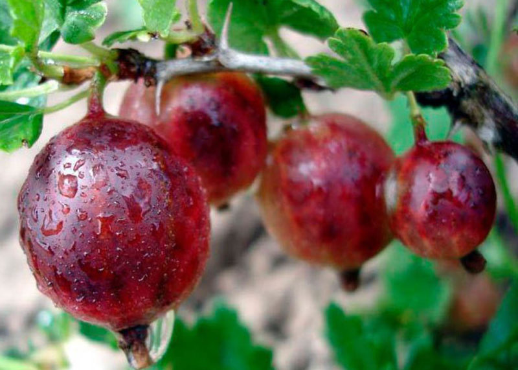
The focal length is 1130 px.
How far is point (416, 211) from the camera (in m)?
0.120
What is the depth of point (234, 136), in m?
0.130
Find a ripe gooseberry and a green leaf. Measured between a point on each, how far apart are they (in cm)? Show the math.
Ripe gooseberry: at (327, 193), depth ~ 13.3 cm
Green leaf: at (376, 66), depth ~ 12.0 cm
Offset in the image plane ~ 1.4 cm
Depth offset = 13.3 - 12.0 = 1.3 cm
Straight-line distance = sqrt(offset in the image plane**2 + depth offset**2) = sqrt(1.4**2 + 1.3**2) = 1.9 cm
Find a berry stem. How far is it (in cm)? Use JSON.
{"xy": [417, 119], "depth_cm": 12.4}
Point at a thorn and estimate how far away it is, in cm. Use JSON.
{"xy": [158, 95], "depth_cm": 12.5}
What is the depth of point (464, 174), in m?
0.118
